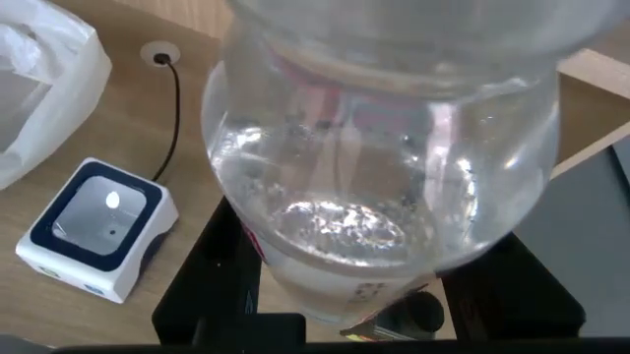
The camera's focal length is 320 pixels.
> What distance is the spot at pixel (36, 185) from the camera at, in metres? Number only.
0.364
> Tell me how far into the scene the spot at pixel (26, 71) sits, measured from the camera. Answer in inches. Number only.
15.7
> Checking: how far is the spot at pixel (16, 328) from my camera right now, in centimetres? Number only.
29.6
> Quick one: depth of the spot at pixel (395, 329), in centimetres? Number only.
27.5
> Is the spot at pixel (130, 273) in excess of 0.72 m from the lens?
no
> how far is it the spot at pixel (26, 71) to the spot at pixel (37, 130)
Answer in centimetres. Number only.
13.1
